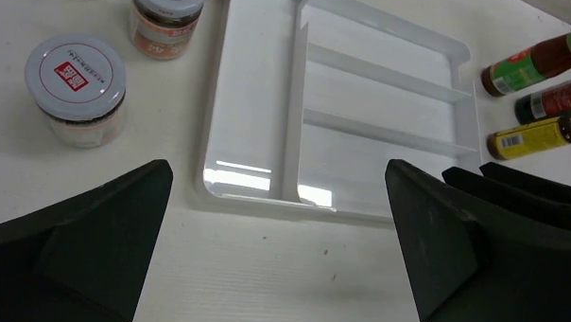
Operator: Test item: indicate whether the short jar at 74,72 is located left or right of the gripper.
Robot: Left.
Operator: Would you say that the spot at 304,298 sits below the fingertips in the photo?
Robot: Yes.
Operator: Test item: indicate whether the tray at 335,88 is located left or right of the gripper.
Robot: Right.
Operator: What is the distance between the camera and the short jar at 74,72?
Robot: 25.0 centimeters.
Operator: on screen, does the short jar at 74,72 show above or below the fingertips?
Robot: Above.
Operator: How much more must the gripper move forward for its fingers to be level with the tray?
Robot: 24.2 centimeters.
